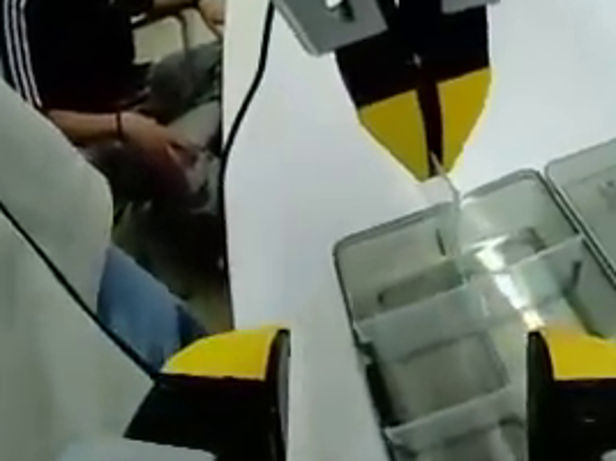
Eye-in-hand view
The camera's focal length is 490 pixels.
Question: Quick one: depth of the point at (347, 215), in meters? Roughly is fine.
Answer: Its depth is about 0.33 m.

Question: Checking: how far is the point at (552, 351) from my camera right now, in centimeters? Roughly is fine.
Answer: 9 cm.

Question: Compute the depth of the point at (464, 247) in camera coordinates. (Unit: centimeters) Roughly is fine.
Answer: 27 cm.

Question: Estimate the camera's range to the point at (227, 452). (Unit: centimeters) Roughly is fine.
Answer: Looks like 7 cm.

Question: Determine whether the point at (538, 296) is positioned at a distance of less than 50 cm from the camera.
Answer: yes

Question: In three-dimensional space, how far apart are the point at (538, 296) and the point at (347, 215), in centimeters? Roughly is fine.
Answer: It comes to 14 cm.

